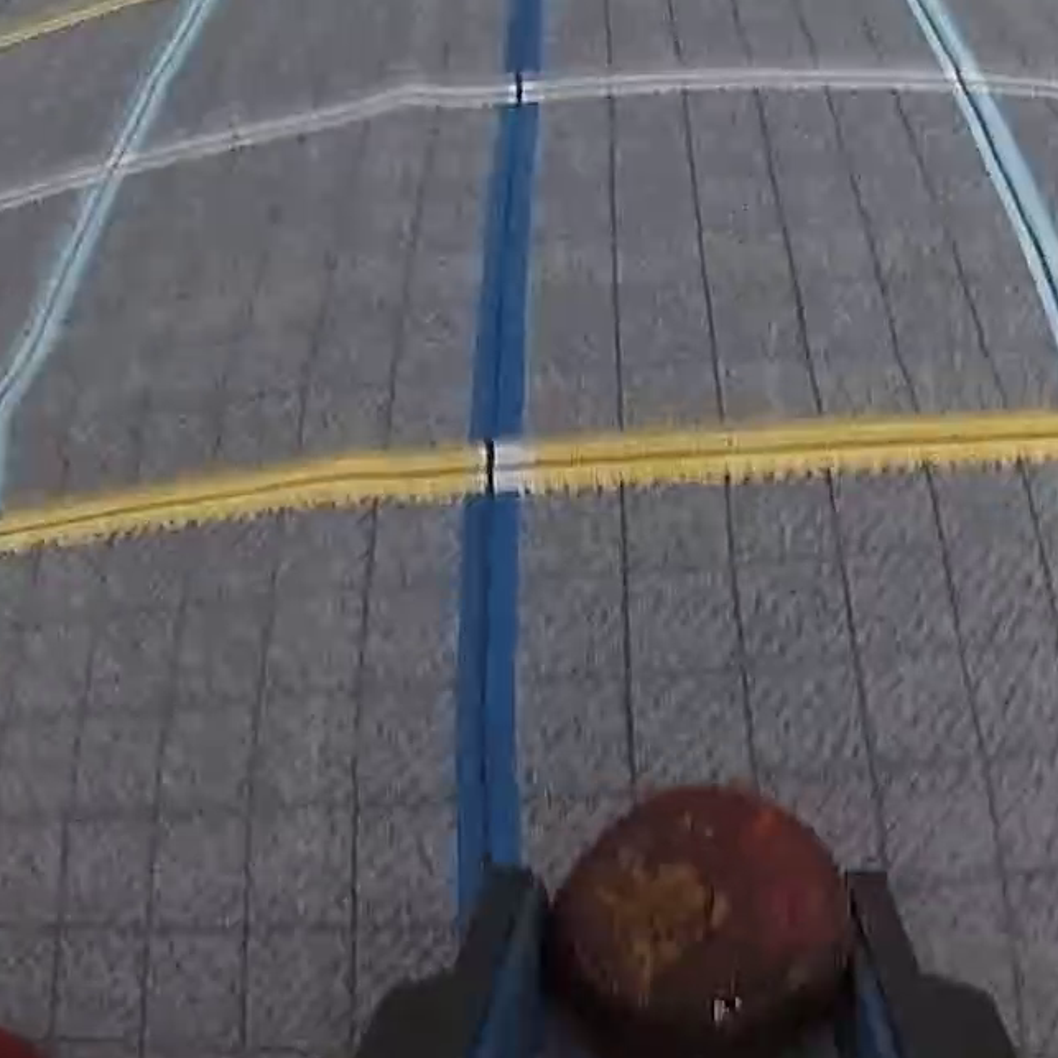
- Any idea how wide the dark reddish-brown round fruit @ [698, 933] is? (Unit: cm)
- 3.4 cm
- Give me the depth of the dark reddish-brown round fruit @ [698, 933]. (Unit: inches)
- 4.2 in
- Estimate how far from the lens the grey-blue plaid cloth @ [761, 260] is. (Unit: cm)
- 17.9 cm
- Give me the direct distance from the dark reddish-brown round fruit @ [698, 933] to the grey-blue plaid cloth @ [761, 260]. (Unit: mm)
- 126 mm
